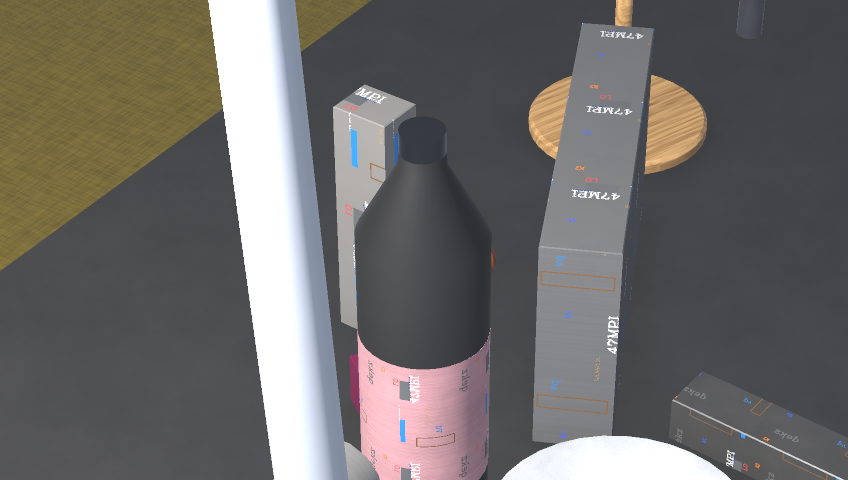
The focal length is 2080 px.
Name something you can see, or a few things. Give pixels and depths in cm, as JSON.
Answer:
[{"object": "box", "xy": [592, 235], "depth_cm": 142.3}]

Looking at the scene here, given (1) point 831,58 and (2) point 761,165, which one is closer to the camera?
(2) point 761,165

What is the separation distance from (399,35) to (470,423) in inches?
26.70

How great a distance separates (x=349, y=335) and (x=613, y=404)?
239 millimetres

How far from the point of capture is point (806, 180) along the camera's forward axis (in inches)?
70.27

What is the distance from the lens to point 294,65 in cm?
111.2

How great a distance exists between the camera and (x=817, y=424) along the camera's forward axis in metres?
1.475

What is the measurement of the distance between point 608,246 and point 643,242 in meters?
0.307

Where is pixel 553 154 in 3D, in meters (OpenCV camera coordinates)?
(0.112, -0.074, 1.807)

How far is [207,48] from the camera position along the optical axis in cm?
315.8

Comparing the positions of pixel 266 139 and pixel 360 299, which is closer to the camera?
pixel 266 139

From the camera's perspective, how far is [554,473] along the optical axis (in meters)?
1.474

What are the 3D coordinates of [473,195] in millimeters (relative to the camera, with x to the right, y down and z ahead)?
(42, -38, 1770)

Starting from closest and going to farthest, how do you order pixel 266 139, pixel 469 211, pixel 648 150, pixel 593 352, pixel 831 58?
1. pixel 266 139
2. pixel 469 211
3. pixel 593 352
4. pixel 648 150
5. pixel 831 58

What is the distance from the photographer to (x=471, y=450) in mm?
1403

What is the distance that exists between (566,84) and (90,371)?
1.781 ft

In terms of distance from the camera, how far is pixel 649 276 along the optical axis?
1.677 meters

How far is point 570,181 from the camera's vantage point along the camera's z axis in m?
1.475
